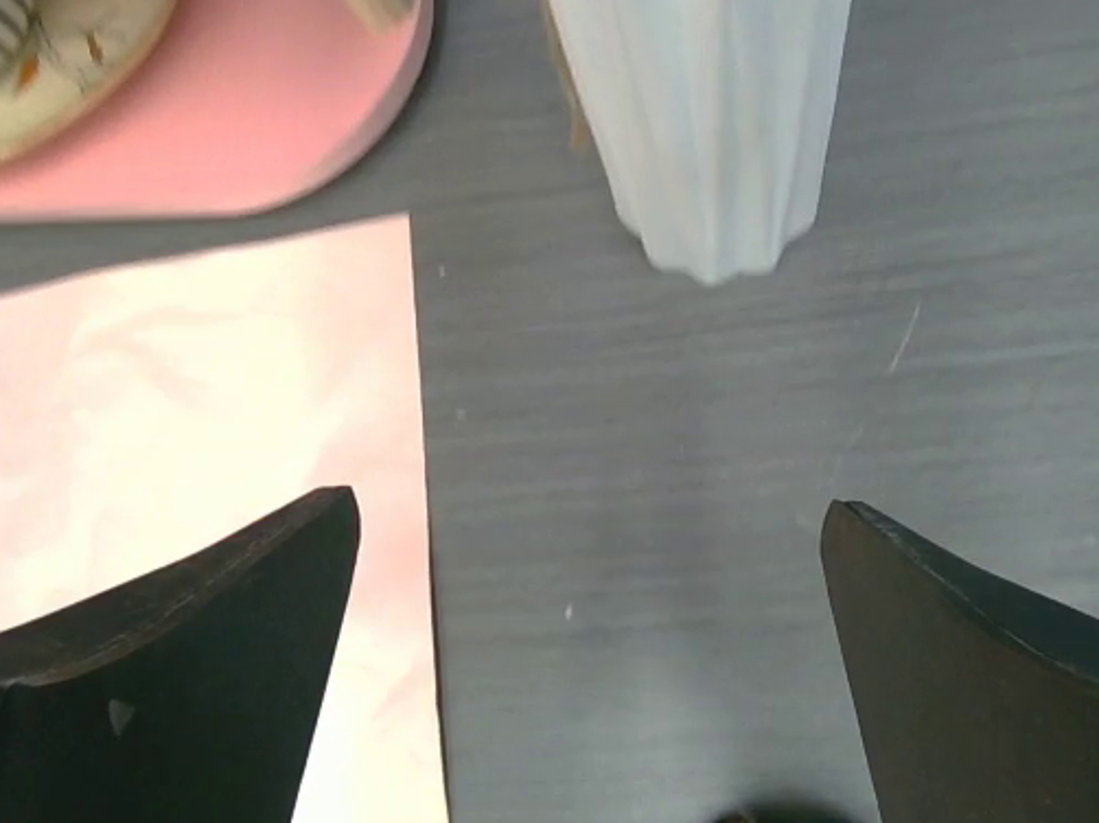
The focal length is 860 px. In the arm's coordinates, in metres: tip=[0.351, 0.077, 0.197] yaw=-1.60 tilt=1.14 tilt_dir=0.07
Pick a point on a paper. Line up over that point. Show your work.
Paper: at (108, 421)
Spot straight below the gripper: (686, 583)
Error right in the picture ≈ -0.253 m
Error up in the picture ≈ 0.071 m
Picture right, in the arm's axes = (cos(yaw), sin(yaw)) = (cos(-1.60), sin(-1.60)) = (-0.029, -1.000)
Picture up, in the arm's axes = (-sin(yaw), cos(yaw)) = (1.000, -0.029)
Move = error right · picture right + error up · picture up = -0.253 · (-0.029, -1.000) + 0.071 · (1.000, -0.029) = (0.078, 0.251) m
Goal = tip + move = (0.351, 0.077) + (0.078, 0.251) = (0.429, 0.328) m
Distance to move = √(0.078² + 0.251²) = 0.263 m
Lined up before the move (within 0.02 m)? 0.263 ≥ 0.02, so no
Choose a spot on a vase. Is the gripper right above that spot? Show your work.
Vase: at (697, 1)
Spot straight below the gripper: (686, 583)
Error right in the picture ≈ 0.021 m
Error up in the picture ≈ 0.115 m
Picture right, in the arm's axes = (cos(yaw), sin(yaw)) = (cos(-1.60), sin(-1.60)) = (-0.029, -1.000)
Picture up, in the arm's axes = (-sin(yaw), cos(yaw)) = (1.000, -0.029)
Move = error right · picture right + error up · picture up = 0.021 · (-0.029, -1.000) + 0.115 · (1.000, -0.029) = (0.114, -0.024) m
Goal = tip + move = (0.351, 0.077) + (0.114, -0.024) = (0.465, 0.053) m
Distance to move = √(0.114² + (-0.024)²) = 0.116 m
Lined up (within 0.02 m)? 0.116 ≥ 0.02, so no
